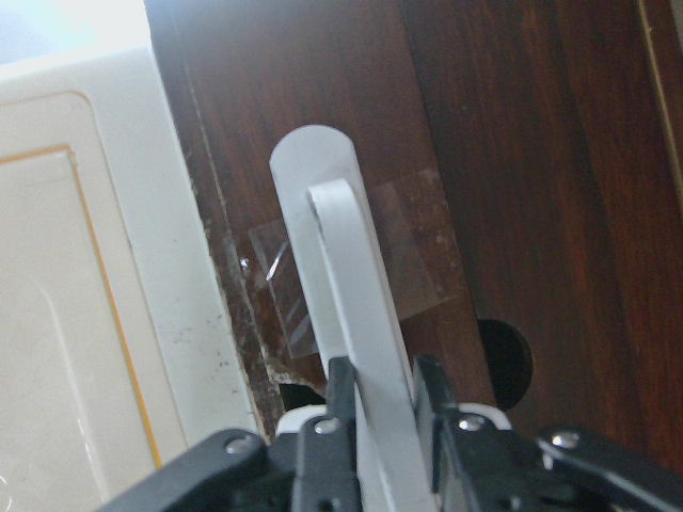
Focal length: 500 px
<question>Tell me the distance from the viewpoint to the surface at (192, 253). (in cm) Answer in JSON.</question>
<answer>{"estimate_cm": 19.0}</answer>
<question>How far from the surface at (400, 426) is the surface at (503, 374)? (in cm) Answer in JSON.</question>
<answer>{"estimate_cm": 7.2}</answer>
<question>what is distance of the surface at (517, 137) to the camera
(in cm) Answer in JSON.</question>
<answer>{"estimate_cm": 19.9}</answer>
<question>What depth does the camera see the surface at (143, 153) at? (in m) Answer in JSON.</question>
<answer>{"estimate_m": 0.187}</answer>
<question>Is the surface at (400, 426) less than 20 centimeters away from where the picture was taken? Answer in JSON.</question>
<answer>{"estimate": true}</answer>
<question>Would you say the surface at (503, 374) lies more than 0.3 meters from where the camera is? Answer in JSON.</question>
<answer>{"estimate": false}</answer>
